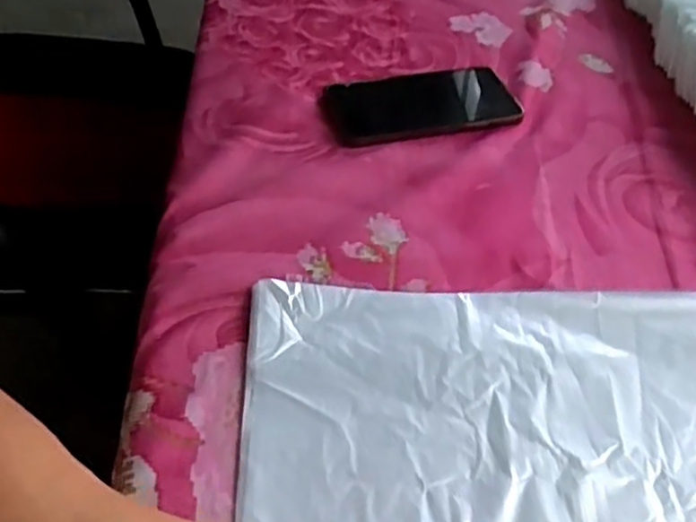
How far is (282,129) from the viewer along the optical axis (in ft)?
1.833

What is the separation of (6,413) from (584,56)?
59.1 centimetres

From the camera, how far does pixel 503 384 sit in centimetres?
41.4

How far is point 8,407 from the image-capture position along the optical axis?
25.1 cm

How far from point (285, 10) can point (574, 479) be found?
506 millimetres

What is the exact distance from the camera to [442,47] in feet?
2.164

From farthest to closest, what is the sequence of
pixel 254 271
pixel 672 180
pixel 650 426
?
pixel 672 180, pixel 254 271, pixel 650 426

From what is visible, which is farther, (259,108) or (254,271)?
(259,108)

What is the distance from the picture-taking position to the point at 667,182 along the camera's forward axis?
55.6cm

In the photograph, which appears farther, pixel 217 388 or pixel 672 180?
pixel 672 180

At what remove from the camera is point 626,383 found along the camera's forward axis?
0.420m

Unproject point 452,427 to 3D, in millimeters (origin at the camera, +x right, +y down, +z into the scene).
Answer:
(61, 97, 395)

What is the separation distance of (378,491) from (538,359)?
0.445ft

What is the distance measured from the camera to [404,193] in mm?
518

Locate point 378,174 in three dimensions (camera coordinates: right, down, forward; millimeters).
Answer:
(24, -67, 529)

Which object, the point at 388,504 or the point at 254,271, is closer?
the point at 388,504

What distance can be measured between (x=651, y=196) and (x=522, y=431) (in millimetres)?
254

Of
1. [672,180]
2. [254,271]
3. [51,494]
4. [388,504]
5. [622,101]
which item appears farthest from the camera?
[622,101]

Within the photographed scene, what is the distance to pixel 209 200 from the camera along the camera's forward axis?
0.499 meters

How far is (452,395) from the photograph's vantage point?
1.332 feet

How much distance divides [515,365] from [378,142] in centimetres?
22.1

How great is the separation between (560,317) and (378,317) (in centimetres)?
12.1

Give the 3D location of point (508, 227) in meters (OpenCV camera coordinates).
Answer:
(0.118, -0.025, 0.502)
